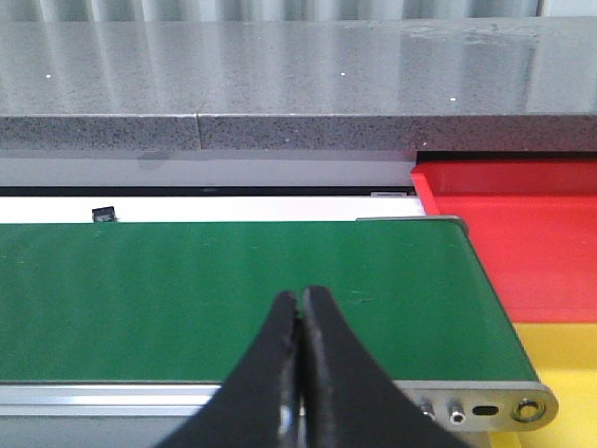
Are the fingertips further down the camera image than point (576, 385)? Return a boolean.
False.
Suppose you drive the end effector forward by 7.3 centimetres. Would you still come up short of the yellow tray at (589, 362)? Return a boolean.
True
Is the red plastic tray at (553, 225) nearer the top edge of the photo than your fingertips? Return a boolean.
True.
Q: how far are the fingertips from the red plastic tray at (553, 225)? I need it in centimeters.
44.1 centimetres.
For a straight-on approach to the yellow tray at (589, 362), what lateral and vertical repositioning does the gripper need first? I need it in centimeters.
Right 17.9 centimetres, down 14.9 centimetres.
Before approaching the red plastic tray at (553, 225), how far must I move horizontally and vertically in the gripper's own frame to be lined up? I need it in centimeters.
Right 23.3 centimetres, down 13.4 centimetres.
